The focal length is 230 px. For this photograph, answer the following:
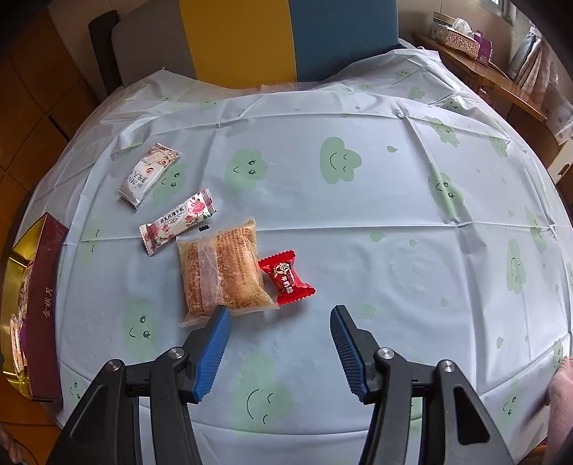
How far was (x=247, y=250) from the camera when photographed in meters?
0.167

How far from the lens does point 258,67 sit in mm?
634

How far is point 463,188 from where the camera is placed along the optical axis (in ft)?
0.632

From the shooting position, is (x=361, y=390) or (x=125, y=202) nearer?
(x=361, y=390)

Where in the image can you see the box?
[44, 305]

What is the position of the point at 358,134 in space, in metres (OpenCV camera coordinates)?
(0.086, -0.118, 0.239)

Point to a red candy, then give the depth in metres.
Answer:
[285,278], 0.157 metres

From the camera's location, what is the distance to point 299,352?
0.142m

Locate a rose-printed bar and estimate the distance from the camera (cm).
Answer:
(179, 221), 19.0 cm

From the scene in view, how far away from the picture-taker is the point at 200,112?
29.6 centimetres

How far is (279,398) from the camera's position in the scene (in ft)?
0.412

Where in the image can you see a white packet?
(148, 174)

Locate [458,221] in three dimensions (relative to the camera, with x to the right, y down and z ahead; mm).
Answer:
(172, -15, 176)

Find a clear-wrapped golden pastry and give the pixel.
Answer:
[223,272]

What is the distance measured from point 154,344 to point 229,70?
0.851 metres

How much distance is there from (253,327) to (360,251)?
0.103m

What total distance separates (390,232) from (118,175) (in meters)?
0.352

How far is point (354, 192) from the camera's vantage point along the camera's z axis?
0.664 feet

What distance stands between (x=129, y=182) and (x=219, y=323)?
229mm

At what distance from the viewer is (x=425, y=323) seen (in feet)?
0.460

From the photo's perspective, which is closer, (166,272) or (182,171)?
(166,272)
